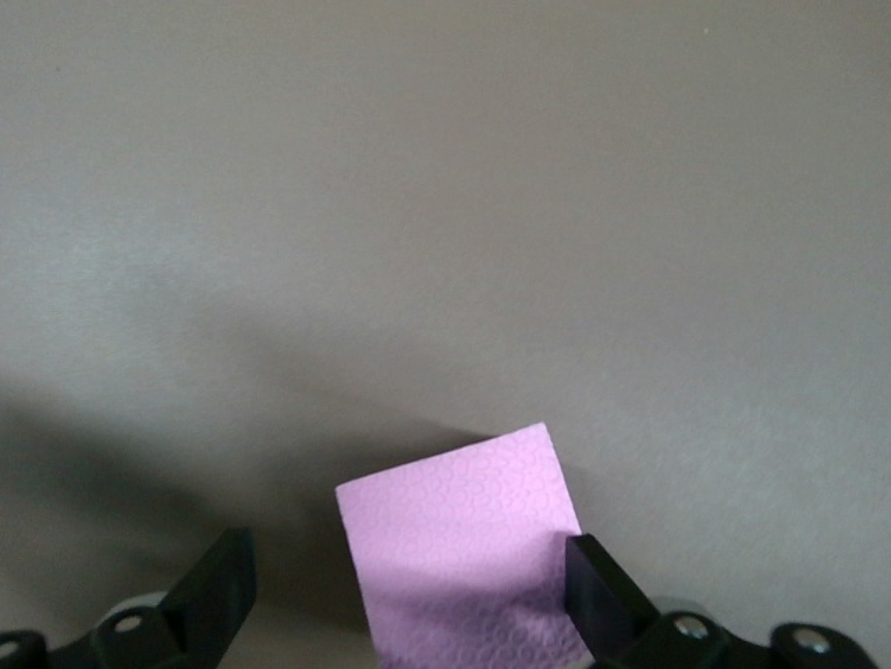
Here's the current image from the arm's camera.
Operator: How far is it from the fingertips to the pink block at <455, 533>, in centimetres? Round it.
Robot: approximately 2 centimetres
